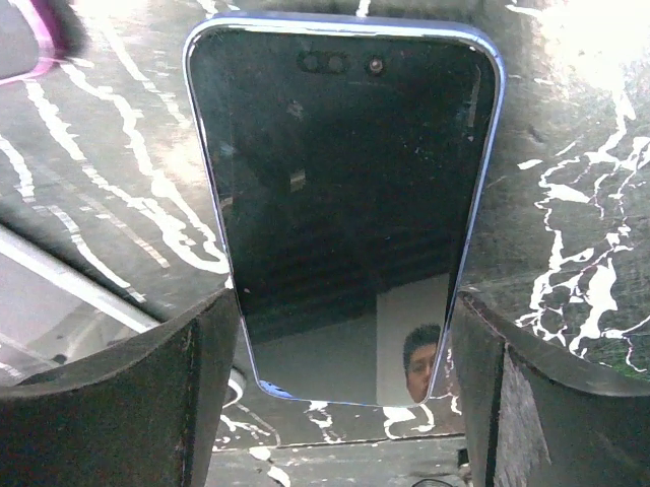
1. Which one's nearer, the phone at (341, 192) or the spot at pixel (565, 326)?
phone at (341, 192)
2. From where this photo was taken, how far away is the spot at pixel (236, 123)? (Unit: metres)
0.110
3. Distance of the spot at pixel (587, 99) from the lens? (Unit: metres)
0.113
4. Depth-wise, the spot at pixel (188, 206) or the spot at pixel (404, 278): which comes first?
spot at pixel (404, 278)
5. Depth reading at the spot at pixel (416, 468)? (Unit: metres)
0.262
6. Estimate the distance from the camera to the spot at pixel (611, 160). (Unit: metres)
0.122
